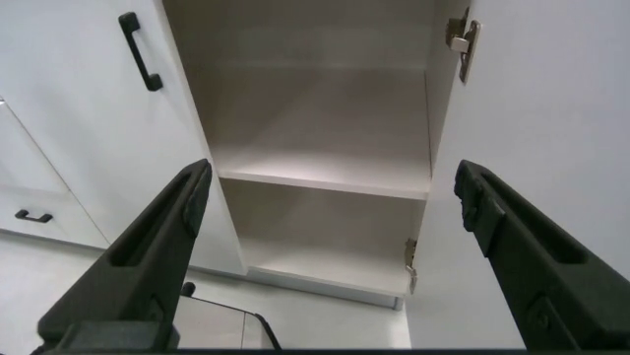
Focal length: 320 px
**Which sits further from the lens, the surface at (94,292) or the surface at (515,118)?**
The surface at (515,118).

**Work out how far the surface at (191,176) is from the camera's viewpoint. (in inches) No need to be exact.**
4 in.

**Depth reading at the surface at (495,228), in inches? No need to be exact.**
4 in.

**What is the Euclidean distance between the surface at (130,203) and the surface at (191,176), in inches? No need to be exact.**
27 in.

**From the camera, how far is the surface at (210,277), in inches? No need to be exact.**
35 in.

